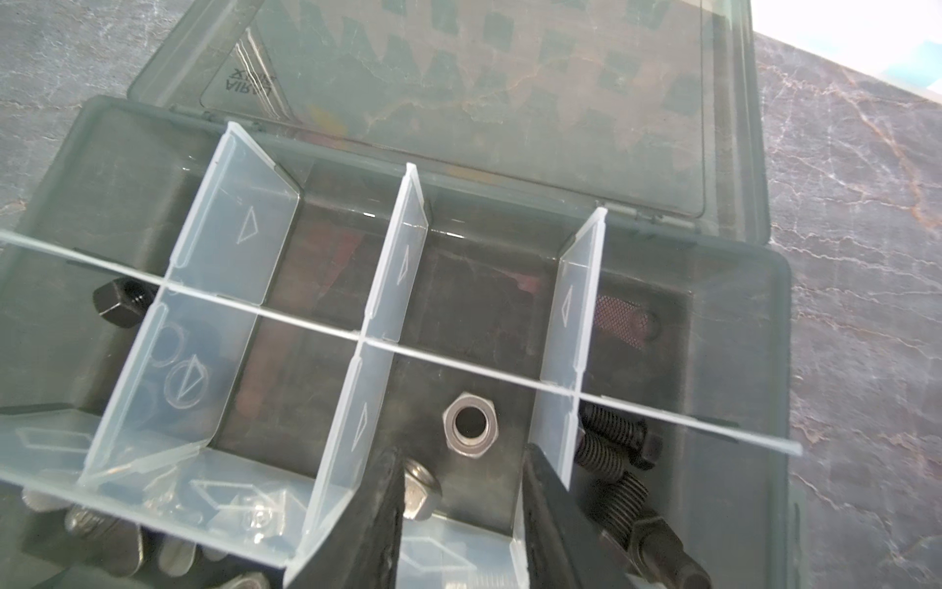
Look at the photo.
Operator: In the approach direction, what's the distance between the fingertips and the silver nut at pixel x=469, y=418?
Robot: around 50 millimetres
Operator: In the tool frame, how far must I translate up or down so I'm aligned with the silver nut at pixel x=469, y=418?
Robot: down 35 millimetres
